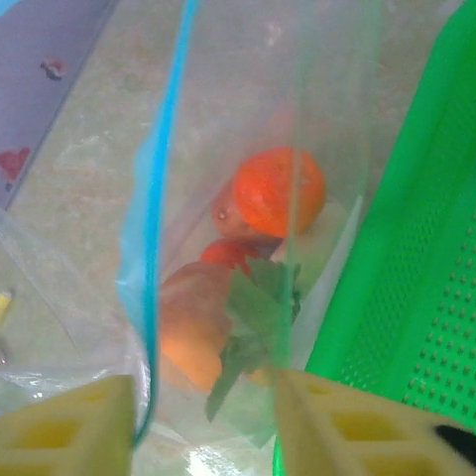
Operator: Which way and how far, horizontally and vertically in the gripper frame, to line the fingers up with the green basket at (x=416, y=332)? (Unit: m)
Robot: It's 0.154 m to the right and 0.103 m down.
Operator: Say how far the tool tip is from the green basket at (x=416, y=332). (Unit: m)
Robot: That's about 0.239 m.
